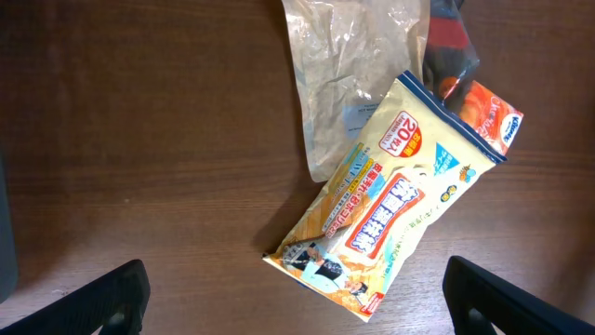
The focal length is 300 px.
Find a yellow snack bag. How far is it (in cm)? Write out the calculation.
Location: (418, 158)
Edge pixels: (308, 286), (454, 115)
Apparent span = sqrt((454 - 308)**2 + (286 - 115)**2) = 225 px
Physical span ~ 21.2 cm
Depth = focal length * physical span / apparent span = 300 * 21.2 / 225 = 28.3 cm
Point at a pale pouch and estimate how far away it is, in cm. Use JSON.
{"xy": [356, 37], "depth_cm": 28.5}
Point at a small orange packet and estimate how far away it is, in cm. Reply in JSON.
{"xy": [488, 114], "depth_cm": 31.0}
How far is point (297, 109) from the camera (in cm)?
30.7
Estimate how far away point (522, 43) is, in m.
0.345
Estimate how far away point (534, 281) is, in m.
0.373
